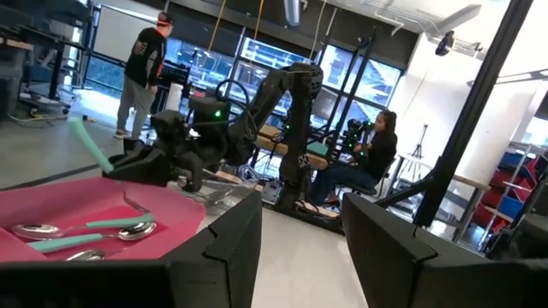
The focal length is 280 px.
Quick one: depth of the pink tray seen at (51, 201) (inches)? Return JSON.
Answer:
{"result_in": 16.2}
What's the distance to the surface at (399, 178) from the camera position (inches)? Return JSON.
Answer:
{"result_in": 159.2}
camera to the surface at (265, 252) distance pls
[inches] Return JSON.
Answer:
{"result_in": 21.8}
Between the pink tray seen at (51, 201) and the surface at (282, 273), what's the distance (inches)? Return JSON.
Answer:
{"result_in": 15.3}
If I drew a straight line from the surface at (175, 222) to the surface at (265, 252), how long would it be (inches)? Return JSON.
Answer:
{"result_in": 7.3}
What is the direct line distance between the surface at (399, 178) and the surface at (126, 228) (inches)? Return JSON.
Answer:
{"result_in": 162.9}
